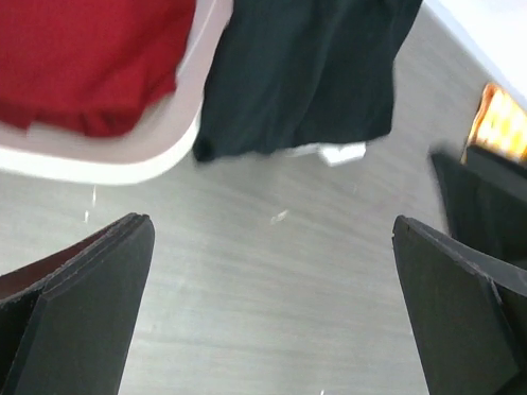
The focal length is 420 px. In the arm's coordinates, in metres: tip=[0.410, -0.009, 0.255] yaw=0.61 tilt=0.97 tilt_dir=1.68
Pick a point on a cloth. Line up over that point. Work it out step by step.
Cloth: pixel (327, 2)
Spot straight below the gripper: (109, 178)
Gap right in the image ≈ 0.128 m
Gap up in the image ≈ 0.133 m
Image right, in the arm's axes = (cos(yaw), sin(yaw)) = (cos(0.61), sin(0.61)) = (0.820, 0.573)
Image up, in the arm's axes = (-sin(yaw), cos(yaw)) = (-0.573, 0.820)
Move = gap right × image right + gap up × image up = 0.128 × (0.820, 0.573) + 0.133 × (-0.573, 0.820) = (0.029, 0.182) m
Goal = tip + move = (0.410, -0.009) + (0.029, 0.182) = (0.439, 0.173) m
Distance to move = √(0.029² + 0.182²) = 0.184 m
Already lined up (within 0.02 m)? 0.184 ≥ 0.02, so no
